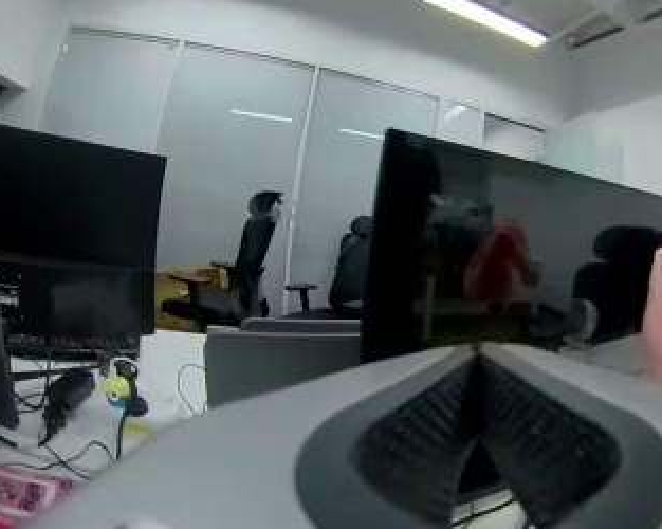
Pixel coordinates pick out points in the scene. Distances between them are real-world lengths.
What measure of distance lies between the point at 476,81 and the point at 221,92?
2404mm

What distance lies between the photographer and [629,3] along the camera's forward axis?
1.472 metres

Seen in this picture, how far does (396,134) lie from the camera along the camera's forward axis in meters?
0.222

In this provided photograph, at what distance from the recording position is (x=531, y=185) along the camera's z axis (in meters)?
0.239

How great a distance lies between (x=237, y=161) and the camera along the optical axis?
8.563 feet

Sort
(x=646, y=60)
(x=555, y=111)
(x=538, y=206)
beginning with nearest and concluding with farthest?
1. (x=538, y=206)
2. (x=646, y=60)
3. (x=555, y=111)

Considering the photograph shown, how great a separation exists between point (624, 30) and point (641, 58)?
49.4 centimetres

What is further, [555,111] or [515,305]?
[555,111]

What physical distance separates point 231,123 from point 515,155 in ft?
9.050

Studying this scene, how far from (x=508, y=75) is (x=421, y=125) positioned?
1.250 m

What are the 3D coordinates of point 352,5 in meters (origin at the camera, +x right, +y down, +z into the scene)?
(0.001, -2.330, 2.403)

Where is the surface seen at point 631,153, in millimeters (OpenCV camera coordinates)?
(2712, -947, 1920)

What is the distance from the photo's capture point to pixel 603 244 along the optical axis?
25.9 centimetres

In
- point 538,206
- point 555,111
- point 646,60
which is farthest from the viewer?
point 555,111

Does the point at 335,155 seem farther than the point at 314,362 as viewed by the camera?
Yes

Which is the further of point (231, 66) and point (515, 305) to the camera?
point (231, 66)

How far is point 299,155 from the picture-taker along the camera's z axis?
2.636 metres

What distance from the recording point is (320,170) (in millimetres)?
2670

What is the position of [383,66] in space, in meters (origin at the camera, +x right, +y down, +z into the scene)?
(0.367, -1.775, 2.543)

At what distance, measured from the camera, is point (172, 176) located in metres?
2.590

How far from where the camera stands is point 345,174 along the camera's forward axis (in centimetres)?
269.3

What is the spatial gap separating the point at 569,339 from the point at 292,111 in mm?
2723

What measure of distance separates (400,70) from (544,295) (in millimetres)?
2946
